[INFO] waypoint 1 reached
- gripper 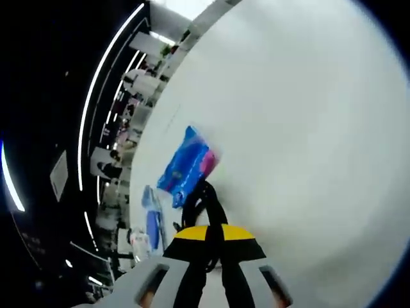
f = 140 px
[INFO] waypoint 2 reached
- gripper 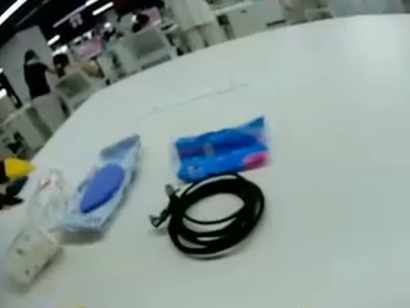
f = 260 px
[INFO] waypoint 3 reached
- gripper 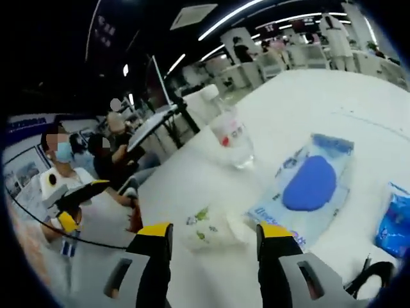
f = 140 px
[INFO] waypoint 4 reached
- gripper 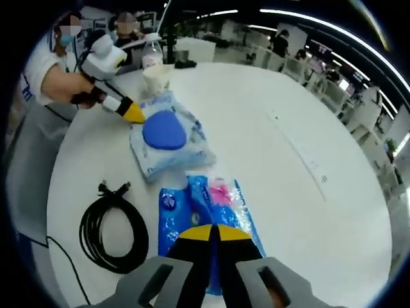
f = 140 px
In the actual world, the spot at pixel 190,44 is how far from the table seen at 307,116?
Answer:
185.0 centimeters
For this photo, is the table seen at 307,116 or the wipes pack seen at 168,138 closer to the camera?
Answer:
the wipes pack
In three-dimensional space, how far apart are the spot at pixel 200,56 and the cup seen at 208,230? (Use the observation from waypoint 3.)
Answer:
541.3 centimeters
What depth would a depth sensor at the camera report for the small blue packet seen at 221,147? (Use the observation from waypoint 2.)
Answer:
37.1 centimeters
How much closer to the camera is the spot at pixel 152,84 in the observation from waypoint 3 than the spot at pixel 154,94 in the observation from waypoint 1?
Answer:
176.8 centimeters
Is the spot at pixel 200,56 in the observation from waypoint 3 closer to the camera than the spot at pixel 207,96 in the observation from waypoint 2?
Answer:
no
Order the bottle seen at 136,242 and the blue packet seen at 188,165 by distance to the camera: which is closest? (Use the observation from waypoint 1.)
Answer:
the blue packet
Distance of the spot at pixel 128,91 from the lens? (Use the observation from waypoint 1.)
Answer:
245.3 centimeters
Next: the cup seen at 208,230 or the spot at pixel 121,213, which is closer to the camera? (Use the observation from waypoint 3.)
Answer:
the cup seen at 208,230
